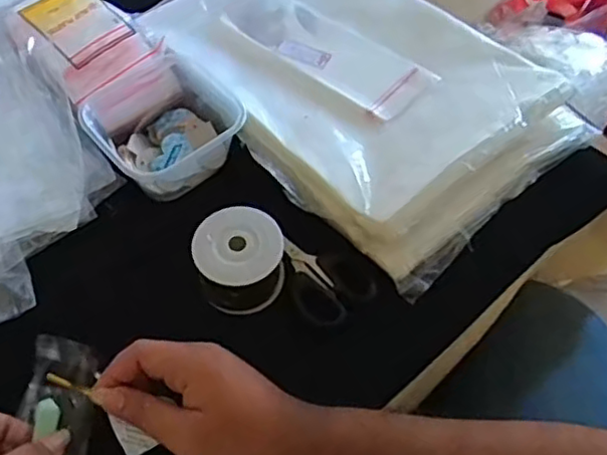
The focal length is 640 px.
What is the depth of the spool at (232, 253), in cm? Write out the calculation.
Edges: (239, 205), (238, 315)
True size: about 8.4 cm
Apparent size = sqrt((239 - 238)^2 + (315 - 205)^2) = 110 px
Depth = focal length * true size / apparent size = 640 * 8.4 / 110 = 48.9 cm
